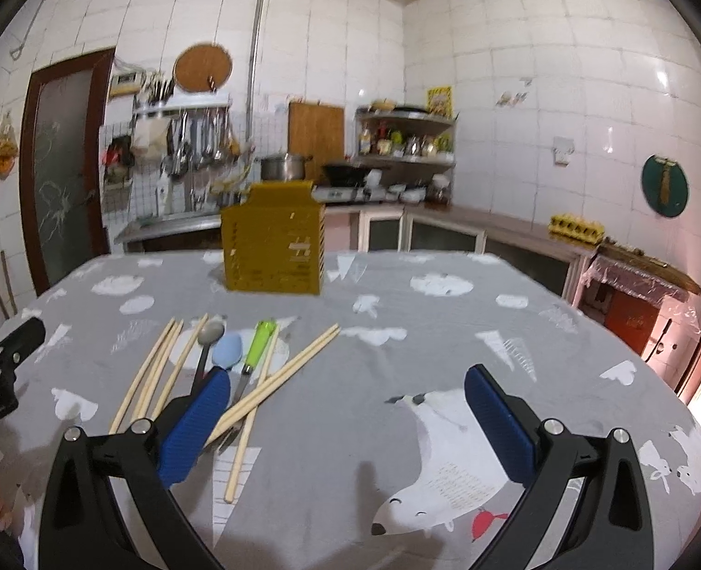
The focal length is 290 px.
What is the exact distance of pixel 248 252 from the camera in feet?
1.33

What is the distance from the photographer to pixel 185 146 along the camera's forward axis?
1191mm

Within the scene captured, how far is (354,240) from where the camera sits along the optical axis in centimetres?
156.4

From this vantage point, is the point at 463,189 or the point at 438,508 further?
the point at 463,189

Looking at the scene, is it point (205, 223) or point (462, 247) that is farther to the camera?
point (462, 247)

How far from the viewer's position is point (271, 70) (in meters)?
1.42

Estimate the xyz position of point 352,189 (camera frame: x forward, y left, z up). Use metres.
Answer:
(1.519, -0.014, 0.530)

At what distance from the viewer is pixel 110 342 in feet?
0.84

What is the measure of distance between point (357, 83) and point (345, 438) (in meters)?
2.31

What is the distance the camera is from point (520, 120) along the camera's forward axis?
1373mm

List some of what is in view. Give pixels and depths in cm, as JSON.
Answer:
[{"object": "pale blue spoon", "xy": [228, 350], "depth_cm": 27.3}, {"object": "dull metal spoon", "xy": [210, 336], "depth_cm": 29.2}]

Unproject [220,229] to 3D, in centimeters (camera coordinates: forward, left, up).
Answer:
(116.7, 58.4, 24.6)

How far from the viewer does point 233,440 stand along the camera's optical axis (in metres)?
0.17

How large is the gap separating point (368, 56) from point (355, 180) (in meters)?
1.24

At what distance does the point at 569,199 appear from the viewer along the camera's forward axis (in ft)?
4.16

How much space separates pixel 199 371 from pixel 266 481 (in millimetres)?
139

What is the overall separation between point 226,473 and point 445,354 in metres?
0.24

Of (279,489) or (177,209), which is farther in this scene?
(177,209)
